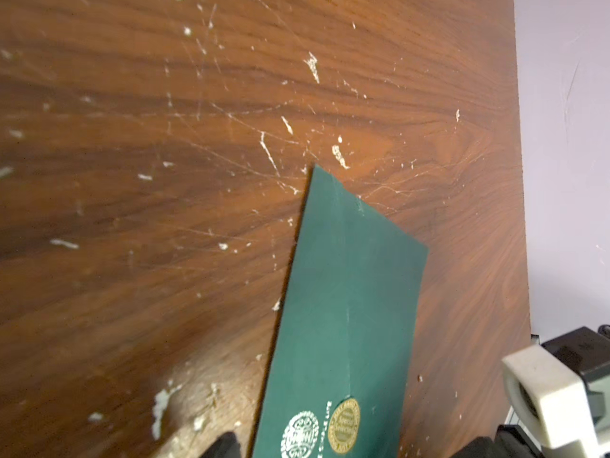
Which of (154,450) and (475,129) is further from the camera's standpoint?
(475,129)

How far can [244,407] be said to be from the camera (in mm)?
116

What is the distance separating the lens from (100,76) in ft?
0.32

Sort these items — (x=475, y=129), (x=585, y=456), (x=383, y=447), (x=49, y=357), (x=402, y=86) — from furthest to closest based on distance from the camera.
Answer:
(x=475, y=129) > (x=402, y=86) > (x=383, y=447) > (x=585, y=456) > (x=49, y=357)

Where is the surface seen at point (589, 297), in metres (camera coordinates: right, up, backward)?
(0.407, -0.091, -0.389)

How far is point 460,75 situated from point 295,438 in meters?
0.27

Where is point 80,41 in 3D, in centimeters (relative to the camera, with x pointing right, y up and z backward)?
(-5.3, 4.3, -9.5)

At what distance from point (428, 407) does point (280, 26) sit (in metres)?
0.23

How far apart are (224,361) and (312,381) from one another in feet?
0.15

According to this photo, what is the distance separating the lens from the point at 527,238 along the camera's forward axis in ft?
1.40

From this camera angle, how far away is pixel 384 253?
179 mm

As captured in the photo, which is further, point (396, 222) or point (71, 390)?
point (396, 222)

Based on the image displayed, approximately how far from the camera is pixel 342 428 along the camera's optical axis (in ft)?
0.49

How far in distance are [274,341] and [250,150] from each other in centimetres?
6.8

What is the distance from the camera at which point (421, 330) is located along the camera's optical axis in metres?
0.21

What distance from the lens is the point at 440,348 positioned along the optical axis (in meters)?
0.23

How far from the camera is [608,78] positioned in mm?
338

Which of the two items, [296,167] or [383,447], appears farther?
[383,447]

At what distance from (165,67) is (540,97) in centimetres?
46.3

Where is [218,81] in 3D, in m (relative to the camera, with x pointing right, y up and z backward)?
(-0.027, 0.045, -0.118)

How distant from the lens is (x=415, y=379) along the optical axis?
0.20 meters

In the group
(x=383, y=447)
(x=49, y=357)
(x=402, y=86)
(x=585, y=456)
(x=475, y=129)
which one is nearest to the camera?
(x=49, y=357)
